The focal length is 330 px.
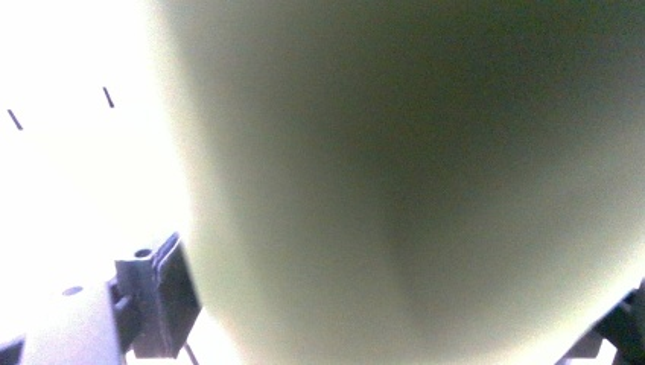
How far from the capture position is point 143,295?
64mm

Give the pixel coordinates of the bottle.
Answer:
(411, 183)
